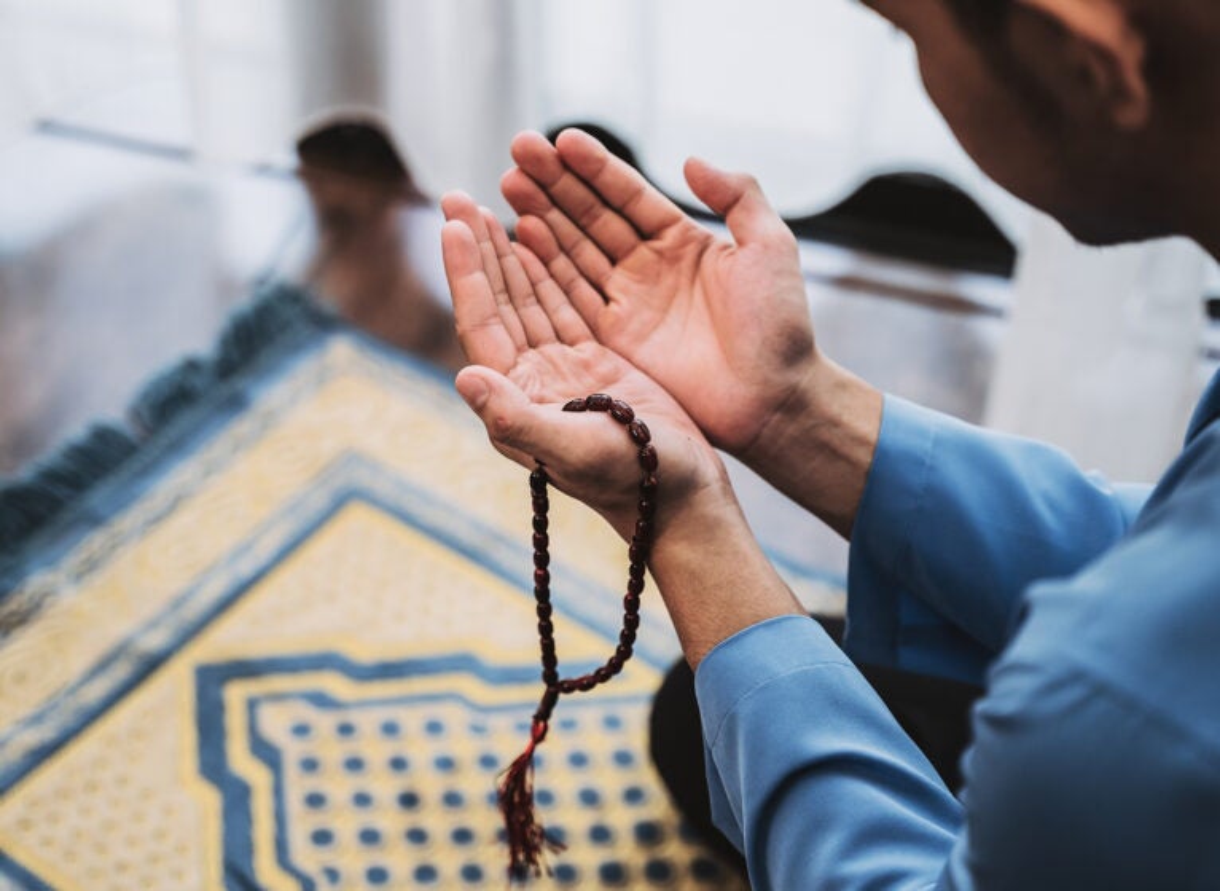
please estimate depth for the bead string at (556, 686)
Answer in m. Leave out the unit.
1.087
